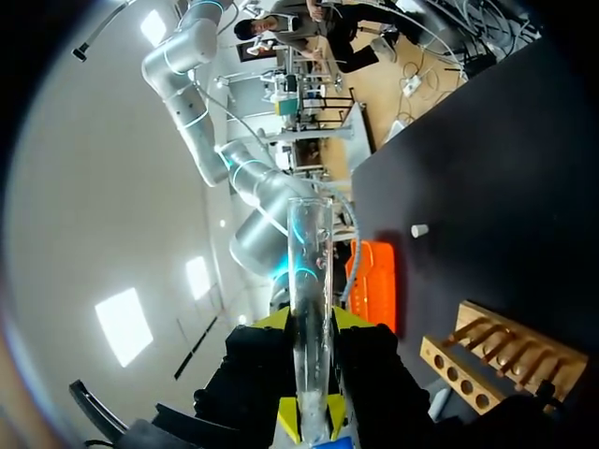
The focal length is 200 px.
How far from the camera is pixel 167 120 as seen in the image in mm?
2041

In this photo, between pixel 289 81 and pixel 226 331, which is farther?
pixel 226 331

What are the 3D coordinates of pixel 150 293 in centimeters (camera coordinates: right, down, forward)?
(-174.2, 64.6, 158.8)

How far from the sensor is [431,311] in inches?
12.23

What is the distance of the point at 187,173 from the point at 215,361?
3.25 m

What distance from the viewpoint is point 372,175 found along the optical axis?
52.0cm

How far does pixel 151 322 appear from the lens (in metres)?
1.45

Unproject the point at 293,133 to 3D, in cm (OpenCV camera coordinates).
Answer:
(-19.2, -121.4, 216.8)

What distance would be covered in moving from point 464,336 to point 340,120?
3.28 m

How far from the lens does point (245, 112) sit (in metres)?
5.00

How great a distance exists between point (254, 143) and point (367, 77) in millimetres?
4388

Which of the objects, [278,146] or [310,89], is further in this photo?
[278,146]

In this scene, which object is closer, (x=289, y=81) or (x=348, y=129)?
(x=348, y=129)

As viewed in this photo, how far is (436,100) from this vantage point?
86.8 cm

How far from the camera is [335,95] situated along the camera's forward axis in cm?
276.6

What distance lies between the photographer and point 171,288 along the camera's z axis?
2.04m

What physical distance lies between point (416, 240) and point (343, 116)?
2.88m
